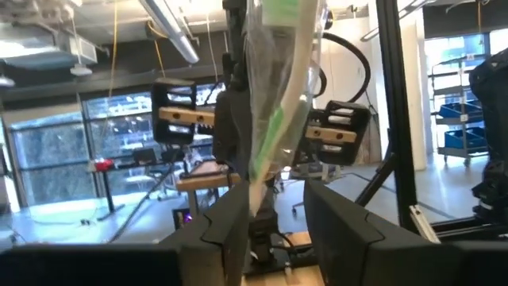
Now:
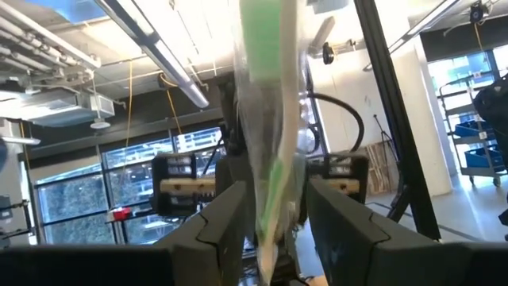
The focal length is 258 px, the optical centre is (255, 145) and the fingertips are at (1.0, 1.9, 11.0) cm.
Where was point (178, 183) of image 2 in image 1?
[177, 111]
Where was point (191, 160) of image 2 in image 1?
[191, 90]
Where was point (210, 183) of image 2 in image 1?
[209, 116]
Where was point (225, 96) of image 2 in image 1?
[236, 23]
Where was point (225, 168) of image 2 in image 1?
[225, 103]
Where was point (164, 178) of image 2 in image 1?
[163, 105]
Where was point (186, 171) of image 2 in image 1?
[186, 101]
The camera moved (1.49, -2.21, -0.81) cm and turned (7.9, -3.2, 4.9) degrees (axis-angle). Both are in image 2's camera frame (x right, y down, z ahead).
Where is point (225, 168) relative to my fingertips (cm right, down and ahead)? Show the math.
Match in image 1: (225, 103)
Lens distortion: small
Corrected for the turn = (225, 103) rotated by (-7.9, 3.2, -4.9) degrees = (238, 141)
Parallax in y = 141 − 168 = -27 px
Pixels from centre = 141 − 145 = -4 px
Depth = (focal length × move down − pixels from centre × move ahead) / parallax = (258 × (-2.21) − (-4) × (-0.81)) / (-27) = (-570.18 − 3.24) / (-27) = -573.42 / (-27) = 21.2 cm
Right of the camera = (x − centre x) × depth / focal length = (225 − 255) × 21.2 / 258 = -2.5 cm
Down from the camera = (y − centre y) × depth / focal length = (168 − 145) × 21.2 / 258 = 1.9 cm
From the fingertips = (right, down, depth) − fingertips = (-2.5, 1.9, 21.2) − (1.0, 1.9, 11.0) = (-3.5, 0.0, 10.2) cm
Between the fingers? no
